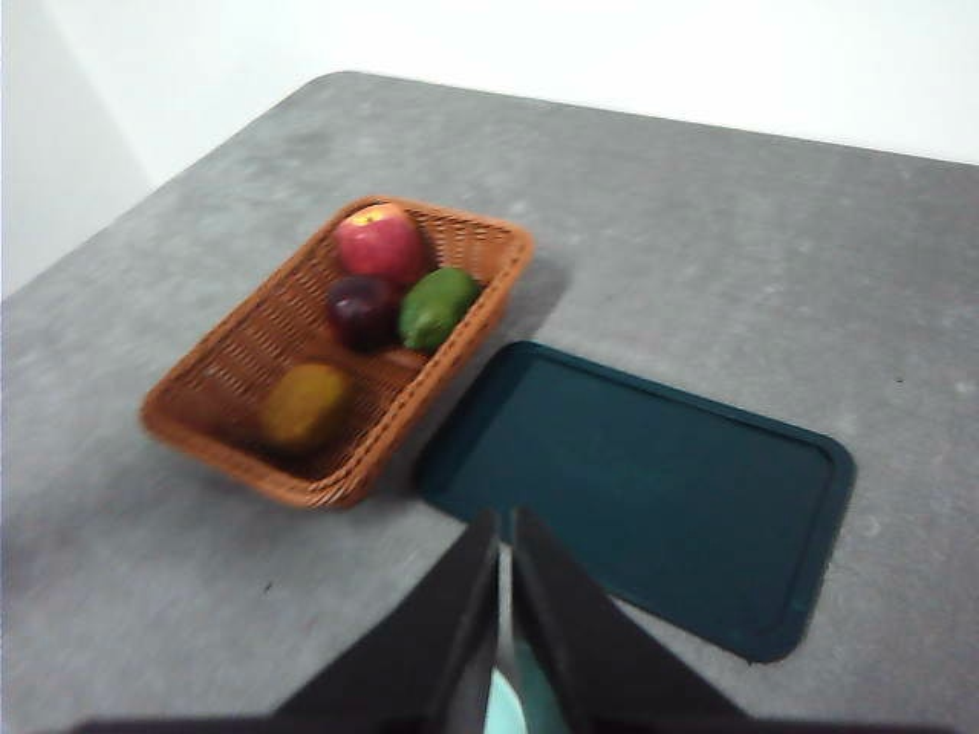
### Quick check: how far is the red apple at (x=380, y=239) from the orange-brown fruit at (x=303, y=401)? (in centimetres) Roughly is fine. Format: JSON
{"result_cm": 16}

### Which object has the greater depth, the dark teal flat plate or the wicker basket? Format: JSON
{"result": "wicker basket"}

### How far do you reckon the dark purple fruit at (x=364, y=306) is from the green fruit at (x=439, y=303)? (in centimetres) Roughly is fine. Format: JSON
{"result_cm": 6}

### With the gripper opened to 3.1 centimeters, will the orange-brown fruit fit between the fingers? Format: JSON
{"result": false}

